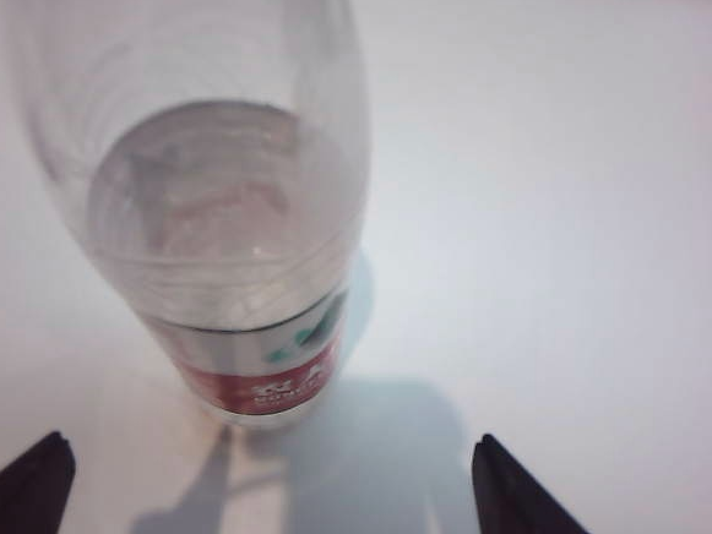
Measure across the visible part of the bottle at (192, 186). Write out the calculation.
Physical size ≈ 15.7 cm
Edge pixels: (48, 186), (365, 186)
Size in the image = 365 − 48 = 317 px
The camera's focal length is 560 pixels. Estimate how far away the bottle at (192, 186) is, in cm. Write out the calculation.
Depth = focal length × physical size / size in the image = 560 × 15.7 / 317 = 27.7 cm
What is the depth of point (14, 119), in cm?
29.2
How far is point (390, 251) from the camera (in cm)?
26.6
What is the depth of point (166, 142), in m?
0.289
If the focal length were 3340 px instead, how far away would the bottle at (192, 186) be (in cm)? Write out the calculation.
Depth = focal length × physical size / size in the image = 3340 × 15.7 / 317 = 165.4 cm
